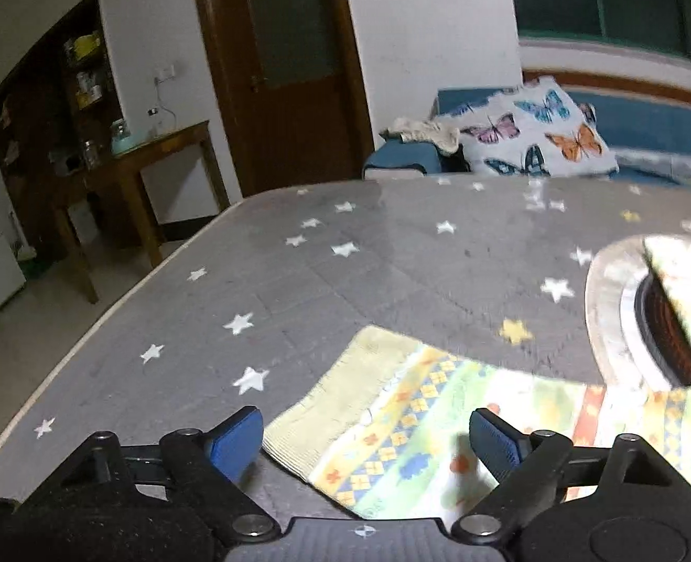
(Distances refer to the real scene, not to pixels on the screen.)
Q: Compute the norm of the vector from pixel <294, 333> to pixel <441, 407>.
A: It comes to 114 mm.
Q: Of pixel <312, 253> and pixel <608, 42>, which one is farther from the camera?
A: Pixel <608, 42> is deeper.
Q: Pixel <441, 407> or pixel <294, 333>: which one is nearer the camera?
A: Pixel <441, 407>.
